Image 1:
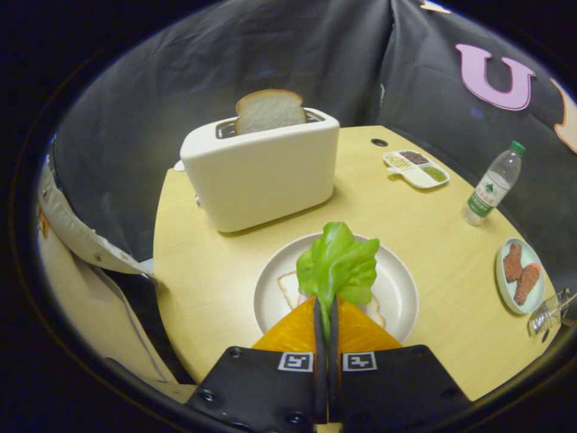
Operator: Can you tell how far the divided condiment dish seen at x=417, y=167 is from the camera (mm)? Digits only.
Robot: 388
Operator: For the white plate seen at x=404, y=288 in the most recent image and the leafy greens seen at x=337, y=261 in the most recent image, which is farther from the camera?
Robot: white plate
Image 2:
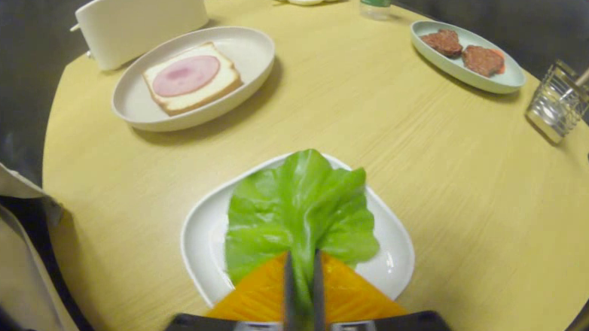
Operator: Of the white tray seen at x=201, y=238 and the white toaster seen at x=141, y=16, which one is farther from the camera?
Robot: white toaster
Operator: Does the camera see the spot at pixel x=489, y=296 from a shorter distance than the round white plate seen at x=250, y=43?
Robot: yes
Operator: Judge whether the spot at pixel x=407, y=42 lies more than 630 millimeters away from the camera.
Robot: no
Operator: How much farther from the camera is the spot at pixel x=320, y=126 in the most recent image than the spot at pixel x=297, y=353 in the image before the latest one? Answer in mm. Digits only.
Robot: 170
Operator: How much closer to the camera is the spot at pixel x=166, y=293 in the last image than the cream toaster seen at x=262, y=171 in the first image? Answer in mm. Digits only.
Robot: 90
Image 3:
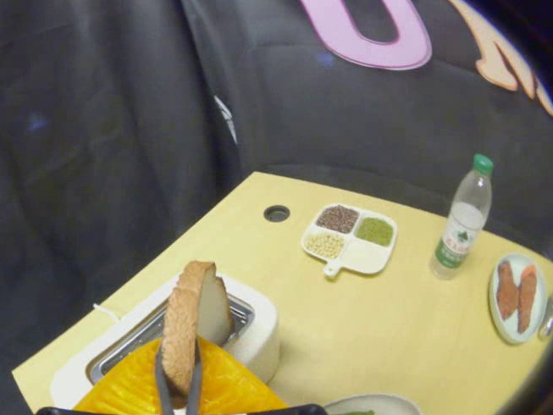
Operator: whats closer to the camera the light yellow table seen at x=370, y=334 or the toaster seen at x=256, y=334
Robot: toaster
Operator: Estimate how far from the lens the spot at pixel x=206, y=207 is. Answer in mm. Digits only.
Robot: 795
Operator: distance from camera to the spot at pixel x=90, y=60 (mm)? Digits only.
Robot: 444
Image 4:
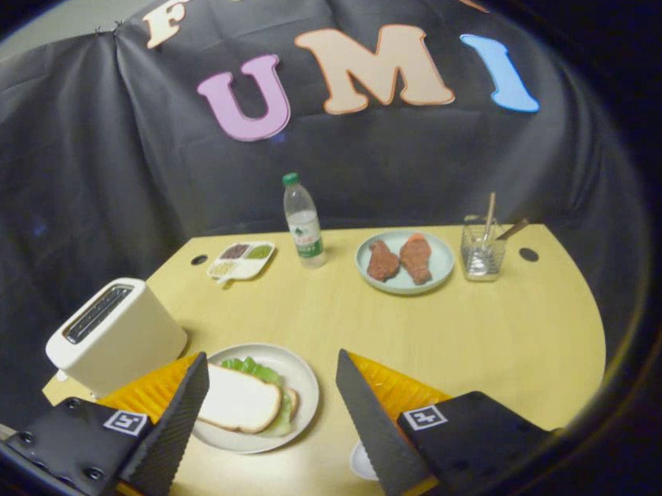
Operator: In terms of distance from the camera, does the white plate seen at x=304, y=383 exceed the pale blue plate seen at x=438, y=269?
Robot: no
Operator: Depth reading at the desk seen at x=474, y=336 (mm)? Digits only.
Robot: 347
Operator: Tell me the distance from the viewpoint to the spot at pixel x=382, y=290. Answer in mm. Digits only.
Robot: 465
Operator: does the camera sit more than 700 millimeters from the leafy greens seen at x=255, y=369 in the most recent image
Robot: no
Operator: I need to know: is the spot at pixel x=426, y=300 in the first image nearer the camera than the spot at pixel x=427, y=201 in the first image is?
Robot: yes
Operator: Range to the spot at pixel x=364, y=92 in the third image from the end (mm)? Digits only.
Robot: 262
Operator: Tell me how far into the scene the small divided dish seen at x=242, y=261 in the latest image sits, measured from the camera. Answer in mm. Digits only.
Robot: 600
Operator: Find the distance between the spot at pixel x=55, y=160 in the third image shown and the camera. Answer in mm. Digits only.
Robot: 453
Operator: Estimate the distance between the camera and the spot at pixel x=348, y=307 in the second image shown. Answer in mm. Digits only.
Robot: 83
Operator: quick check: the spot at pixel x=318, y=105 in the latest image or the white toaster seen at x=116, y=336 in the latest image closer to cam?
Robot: white toaster seen at x=116, y=336 in the latest image
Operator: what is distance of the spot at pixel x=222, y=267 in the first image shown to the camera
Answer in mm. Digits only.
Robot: 274
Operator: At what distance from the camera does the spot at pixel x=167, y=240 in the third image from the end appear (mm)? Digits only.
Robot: 172
